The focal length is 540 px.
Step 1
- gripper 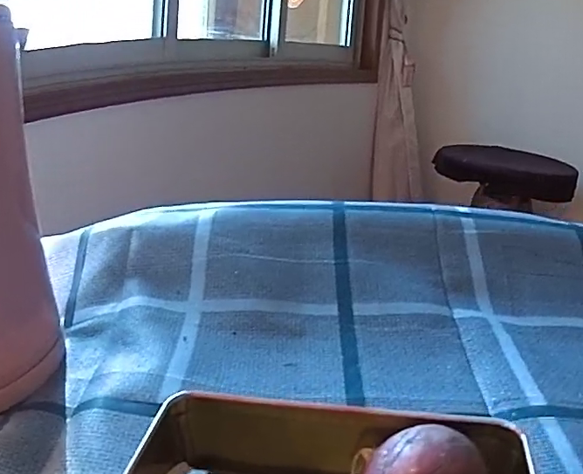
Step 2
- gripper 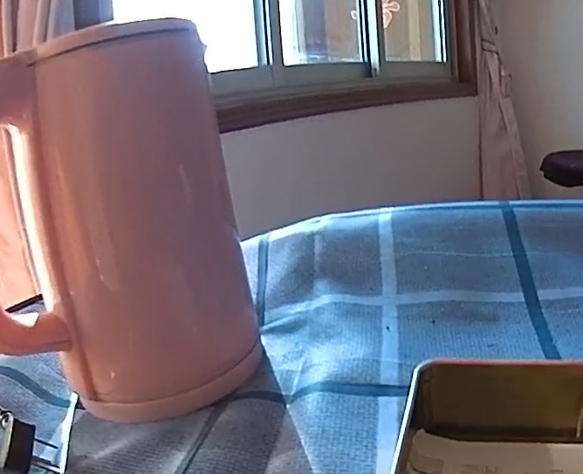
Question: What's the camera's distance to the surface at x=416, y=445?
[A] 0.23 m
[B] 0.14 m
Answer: [A] 0.23 m

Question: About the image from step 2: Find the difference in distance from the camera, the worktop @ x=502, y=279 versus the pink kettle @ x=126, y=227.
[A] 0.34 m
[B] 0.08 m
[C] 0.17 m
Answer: [B] 0.08 m

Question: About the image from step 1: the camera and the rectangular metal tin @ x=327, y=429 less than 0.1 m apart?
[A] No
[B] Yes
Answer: [A] No

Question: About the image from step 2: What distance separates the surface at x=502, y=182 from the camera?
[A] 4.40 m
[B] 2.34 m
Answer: [B] 2.34 m

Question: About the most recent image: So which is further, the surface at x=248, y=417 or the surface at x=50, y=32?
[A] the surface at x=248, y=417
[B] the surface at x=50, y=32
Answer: [B] the surface at x=50, y=32

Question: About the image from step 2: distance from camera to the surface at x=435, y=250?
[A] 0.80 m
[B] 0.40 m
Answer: [B] 0.40 m

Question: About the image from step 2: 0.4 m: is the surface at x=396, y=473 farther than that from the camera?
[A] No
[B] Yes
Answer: [A] No

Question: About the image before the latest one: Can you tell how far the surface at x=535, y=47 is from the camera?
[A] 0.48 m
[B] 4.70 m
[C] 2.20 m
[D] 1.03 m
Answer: [C] 2.20 m

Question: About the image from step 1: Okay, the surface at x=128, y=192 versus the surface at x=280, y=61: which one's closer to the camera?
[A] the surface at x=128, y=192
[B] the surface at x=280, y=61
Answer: [A] the surface at x=128, y=192

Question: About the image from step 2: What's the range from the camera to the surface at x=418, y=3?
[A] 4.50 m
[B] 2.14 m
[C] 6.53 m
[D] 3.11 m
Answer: [B] 2.14 m

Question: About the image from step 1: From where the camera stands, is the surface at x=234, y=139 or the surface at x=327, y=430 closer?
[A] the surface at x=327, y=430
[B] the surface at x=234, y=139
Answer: [A] the surface at x=327, y=430

